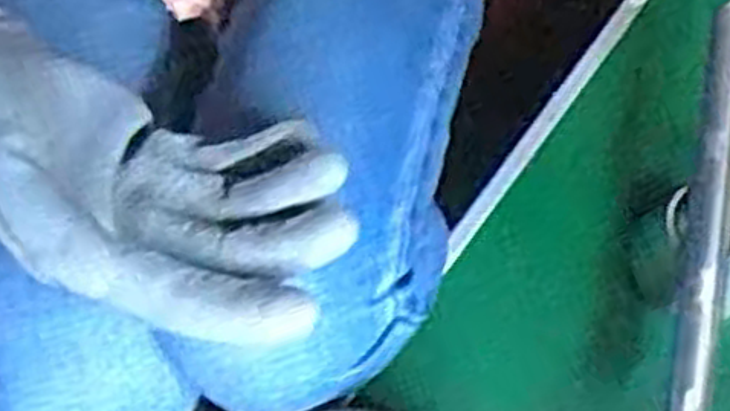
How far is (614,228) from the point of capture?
541 millimetres

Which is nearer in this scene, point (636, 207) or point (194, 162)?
point (194, 162)

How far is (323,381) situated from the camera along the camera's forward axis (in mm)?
446

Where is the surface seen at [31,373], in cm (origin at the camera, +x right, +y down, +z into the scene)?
(-12.9, 6.5, 44.8)

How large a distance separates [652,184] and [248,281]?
0.824 feet

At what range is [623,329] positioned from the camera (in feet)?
1.691

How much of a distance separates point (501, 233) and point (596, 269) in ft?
0.207

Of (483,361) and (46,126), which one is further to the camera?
(483,361)

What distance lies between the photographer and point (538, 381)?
1.728 feet

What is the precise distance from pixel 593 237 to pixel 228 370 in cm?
20.2

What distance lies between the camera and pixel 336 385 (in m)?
0.451

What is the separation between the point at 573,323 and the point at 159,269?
22.9cm

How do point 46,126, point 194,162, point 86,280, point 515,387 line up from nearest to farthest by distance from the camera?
point 86,280 < point 46,126 < point 194,162 < point 515,387

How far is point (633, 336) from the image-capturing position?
51.1cm

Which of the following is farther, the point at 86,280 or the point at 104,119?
the point at 104,119

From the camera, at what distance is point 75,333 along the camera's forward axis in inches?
17.68

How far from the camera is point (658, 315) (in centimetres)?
50.4

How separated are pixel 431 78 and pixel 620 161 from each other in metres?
0.127

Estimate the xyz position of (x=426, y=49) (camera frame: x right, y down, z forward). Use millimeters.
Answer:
(27, -69, 495)

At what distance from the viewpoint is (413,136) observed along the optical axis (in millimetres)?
474

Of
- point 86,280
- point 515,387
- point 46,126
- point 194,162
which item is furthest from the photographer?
point 515,387

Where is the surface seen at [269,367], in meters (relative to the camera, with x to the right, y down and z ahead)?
(-0.036, 0.062, 0.436)

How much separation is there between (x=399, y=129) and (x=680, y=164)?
164 millimetres
